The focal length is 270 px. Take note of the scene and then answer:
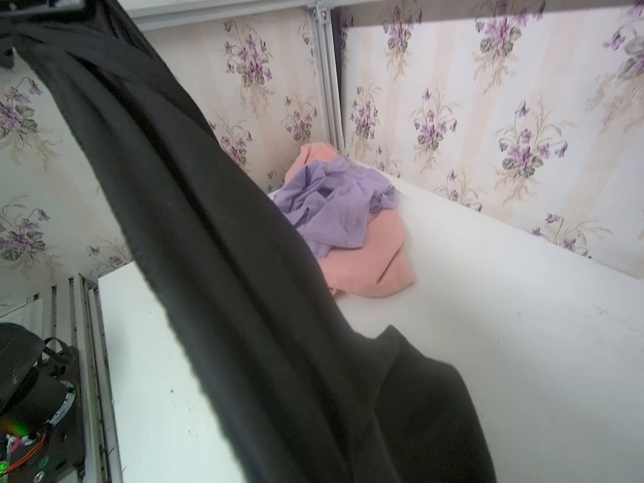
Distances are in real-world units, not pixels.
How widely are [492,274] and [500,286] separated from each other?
0.086ft

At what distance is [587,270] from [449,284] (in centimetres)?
22.7

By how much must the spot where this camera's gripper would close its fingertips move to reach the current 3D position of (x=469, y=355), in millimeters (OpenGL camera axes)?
(197, -96, -265)

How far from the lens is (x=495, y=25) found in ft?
1.515

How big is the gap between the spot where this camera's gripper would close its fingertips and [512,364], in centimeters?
36.3

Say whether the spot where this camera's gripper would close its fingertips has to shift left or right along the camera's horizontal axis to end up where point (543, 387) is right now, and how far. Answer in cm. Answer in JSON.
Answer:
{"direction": "right", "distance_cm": 26.7}

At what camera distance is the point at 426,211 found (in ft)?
1.986

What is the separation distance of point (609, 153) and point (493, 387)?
396 mm

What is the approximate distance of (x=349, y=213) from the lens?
511 millimetres

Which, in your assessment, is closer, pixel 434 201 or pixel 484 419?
pixel 484 419

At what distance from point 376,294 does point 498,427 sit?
215 mm

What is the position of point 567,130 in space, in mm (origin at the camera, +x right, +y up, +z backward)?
(420, 179, -433)

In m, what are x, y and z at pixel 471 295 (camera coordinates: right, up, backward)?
(0.245, -0.083, -0.427)

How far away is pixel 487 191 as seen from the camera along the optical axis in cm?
57.4

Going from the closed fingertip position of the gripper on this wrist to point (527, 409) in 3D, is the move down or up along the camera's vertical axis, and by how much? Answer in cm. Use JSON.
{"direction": "down", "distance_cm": 13.5}

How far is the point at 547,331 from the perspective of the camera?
1.191ft

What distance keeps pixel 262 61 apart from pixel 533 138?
626 millimetres

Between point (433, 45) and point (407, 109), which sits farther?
point (407, 109)

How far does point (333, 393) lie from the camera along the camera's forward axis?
9.0cm

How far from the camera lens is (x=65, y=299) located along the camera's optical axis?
58.3cm

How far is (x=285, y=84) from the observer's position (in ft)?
2.423

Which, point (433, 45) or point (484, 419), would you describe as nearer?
point (484, 419)

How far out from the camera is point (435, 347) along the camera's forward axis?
0.377m

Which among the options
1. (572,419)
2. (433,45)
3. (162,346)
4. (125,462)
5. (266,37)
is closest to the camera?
(572,419)

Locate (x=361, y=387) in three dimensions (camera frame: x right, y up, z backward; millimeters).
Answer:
(41, -139, -276)

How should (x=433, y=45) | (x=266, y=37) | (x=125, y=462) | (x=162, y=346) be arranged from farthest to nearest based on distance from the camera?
(x=266, y=37) > (x=433, y=45) > (x=162, y=346) > (x=125, y=462)

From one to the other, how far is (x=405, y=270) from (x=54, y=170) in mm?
680
